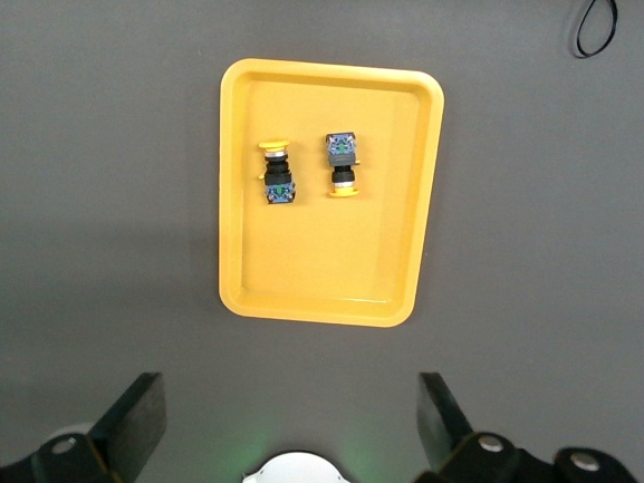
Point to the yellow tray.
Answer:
(319,280)

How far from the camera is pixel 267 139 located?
0.551 metres

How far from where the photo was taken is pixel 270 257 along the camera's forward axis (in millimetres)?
599

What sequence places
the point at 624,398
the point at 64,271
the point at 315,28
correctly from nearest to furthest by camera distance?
the point at 315,28 → the point at 64,271 → the point at 624,398

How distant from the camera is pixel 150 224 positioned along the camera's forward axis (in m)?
0.590

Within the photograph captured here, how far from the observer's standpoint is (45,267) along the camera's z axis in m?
0.611

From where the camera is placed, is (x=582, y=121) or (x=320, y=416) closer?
(x=582, y=121)

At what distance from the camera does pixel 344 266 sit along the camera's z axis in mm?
603

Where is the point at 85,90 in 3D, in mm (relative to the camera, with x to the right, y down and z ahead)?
(-303, -193, 538)

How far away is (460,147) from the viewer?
1.816 feet

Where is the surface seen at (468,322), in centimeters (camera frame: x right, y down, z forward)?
(21.0, 11.7, 62.7)

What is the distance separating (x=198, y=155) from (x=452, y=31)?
0.350m

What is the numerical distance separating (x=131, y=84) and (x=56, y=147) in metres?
0.136

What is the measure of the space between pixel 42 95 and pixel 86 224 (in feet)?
0.576

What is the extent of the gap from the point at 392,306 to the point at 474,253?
0.439ft

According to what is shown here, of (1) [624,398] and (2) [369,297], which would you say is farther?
(1) [624,398]

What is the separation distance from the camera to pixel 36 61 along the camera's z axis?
1.733 ft

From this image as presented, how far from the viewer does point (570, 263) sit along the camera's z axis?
0.598 m
